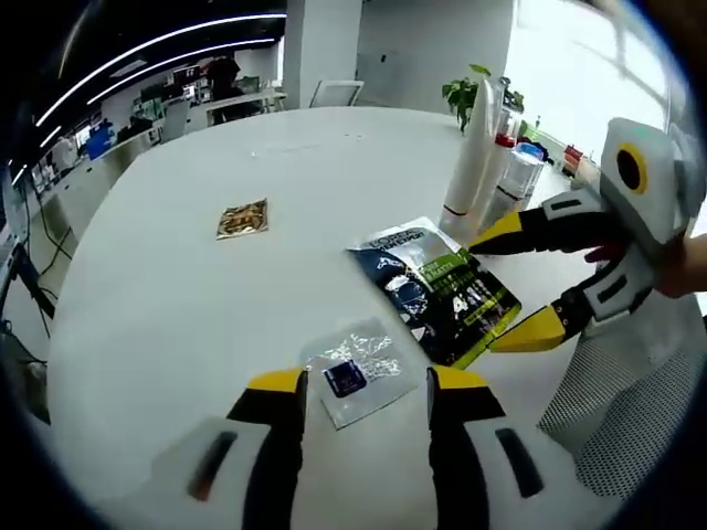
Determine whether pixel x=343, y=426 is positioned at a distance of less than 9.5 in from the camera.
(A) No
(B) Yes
B
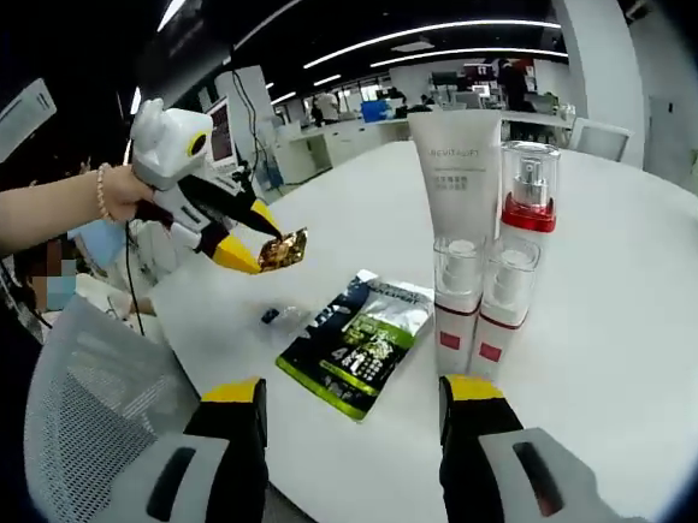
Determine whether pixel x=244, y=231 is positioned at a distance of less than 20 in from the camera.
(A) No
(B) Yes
A
